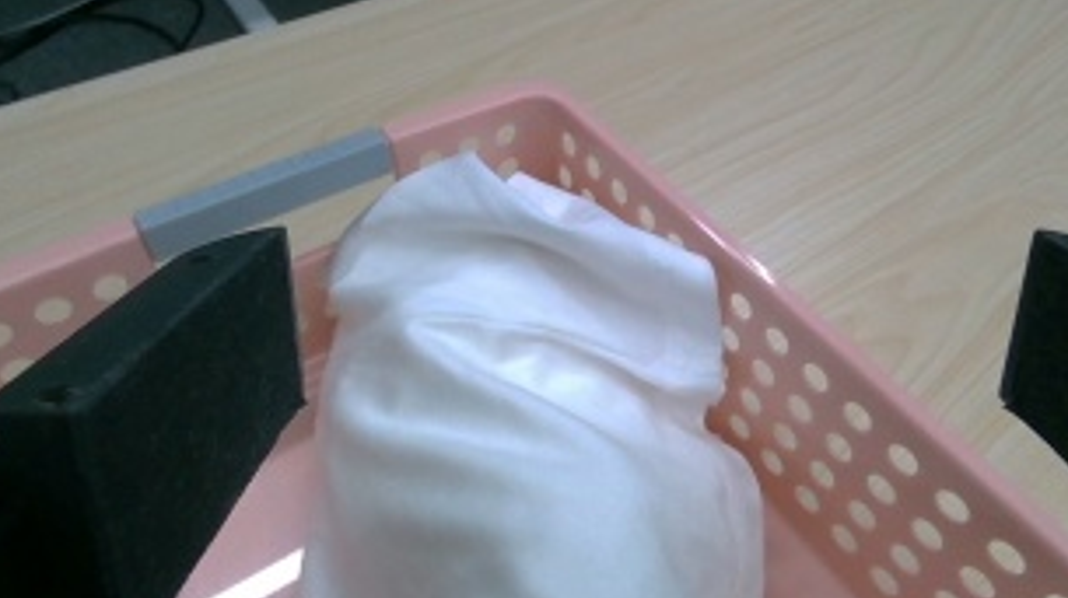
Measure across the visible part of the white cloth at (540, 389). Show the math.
Physical size ≈ 12.1 cm
Opposite edges: (323, 389), (719, 389)
Size in the image = 719 - 323 = 396 px
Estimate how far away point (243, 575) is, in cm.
23.6
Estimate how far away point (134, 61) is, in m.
1.68
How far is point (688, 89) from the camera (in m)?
0.43
